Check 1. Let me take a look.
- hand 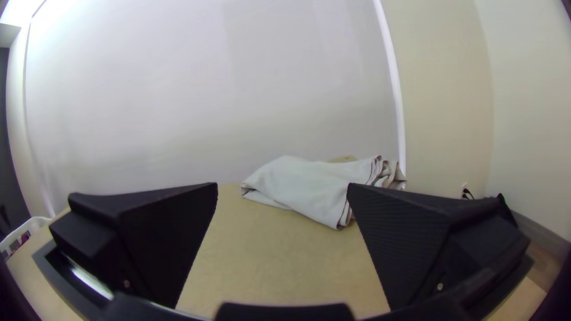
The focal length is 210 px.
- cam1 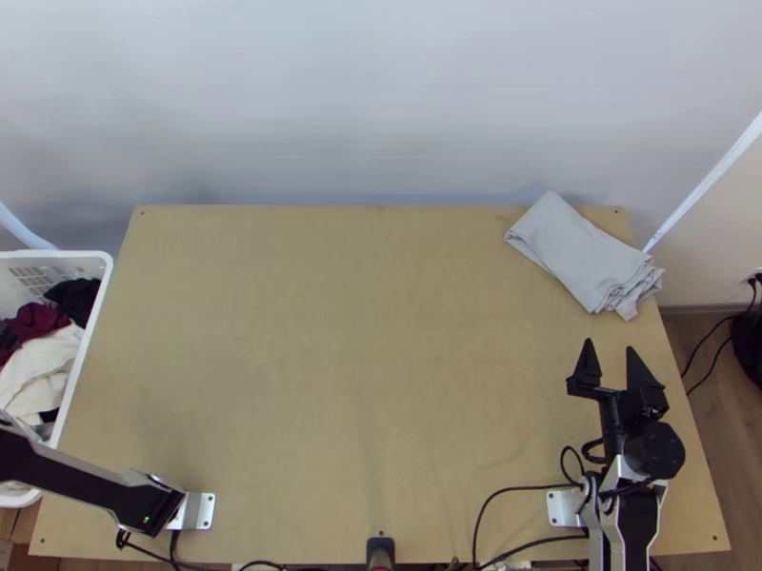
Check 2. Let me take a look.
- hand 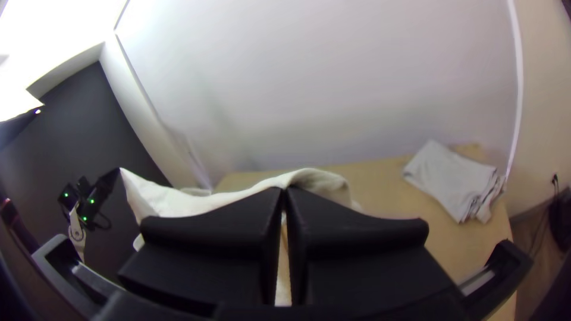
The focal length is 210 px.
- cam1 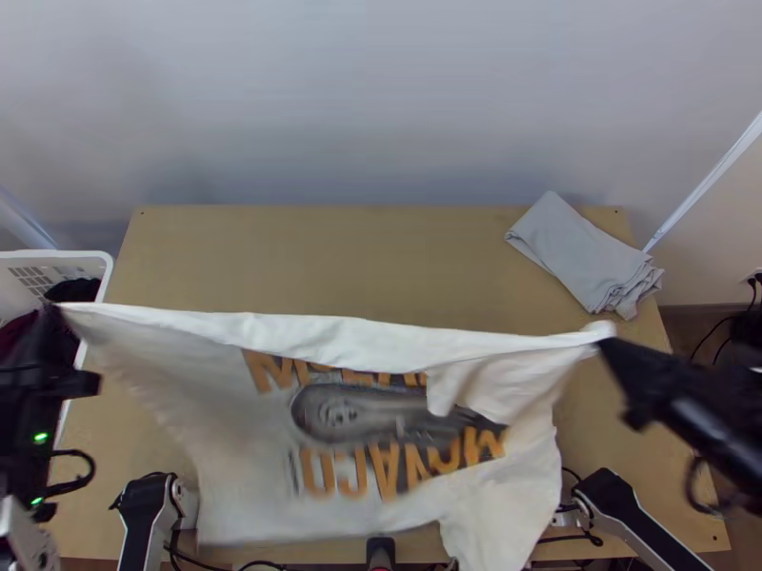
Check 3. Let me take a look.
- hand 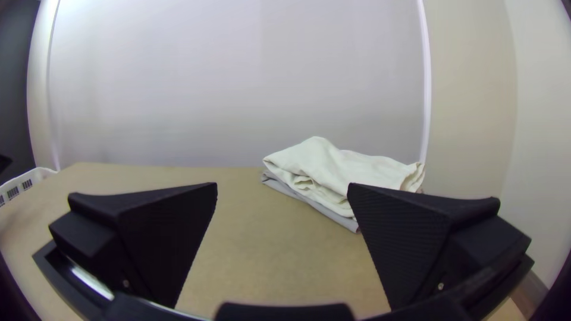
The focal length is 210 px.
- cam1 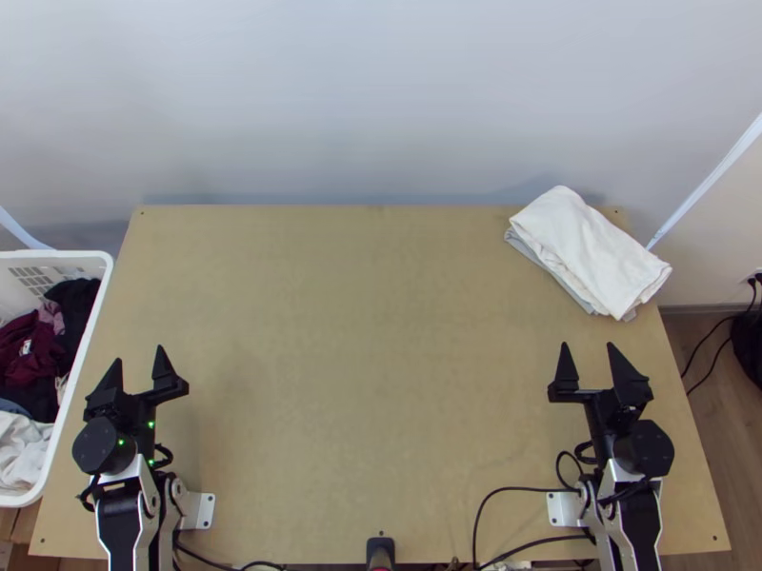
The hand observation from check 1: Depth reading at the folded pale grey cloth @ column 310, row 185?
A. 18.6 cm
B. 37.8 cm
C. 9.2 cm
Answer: B
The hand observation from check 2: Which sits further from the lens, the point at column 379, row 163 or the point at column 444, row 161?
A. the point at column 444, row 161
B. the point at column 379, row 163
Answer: B
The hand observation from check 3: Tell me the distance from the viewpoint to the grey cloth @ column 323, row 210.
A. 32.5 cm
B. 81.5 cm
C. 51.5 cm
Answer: A
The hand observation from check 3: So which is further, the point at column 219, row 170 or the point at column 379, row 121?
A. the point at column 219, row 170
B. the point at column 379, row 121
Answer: B
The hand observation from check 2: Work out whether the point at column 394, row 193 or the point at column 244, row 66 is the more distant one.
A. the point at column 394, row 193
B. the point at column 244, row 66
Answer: B
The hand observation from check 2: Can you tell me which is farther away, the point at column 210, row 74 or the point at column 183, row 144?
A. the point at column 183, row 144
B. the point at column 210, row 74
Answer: A
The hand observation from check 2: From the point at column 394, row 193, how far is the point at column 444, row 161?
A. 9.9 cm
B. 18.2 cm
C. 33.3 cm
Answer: B
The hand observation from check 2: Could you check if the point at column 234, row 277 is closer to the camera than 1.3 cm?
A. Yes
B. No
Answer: B
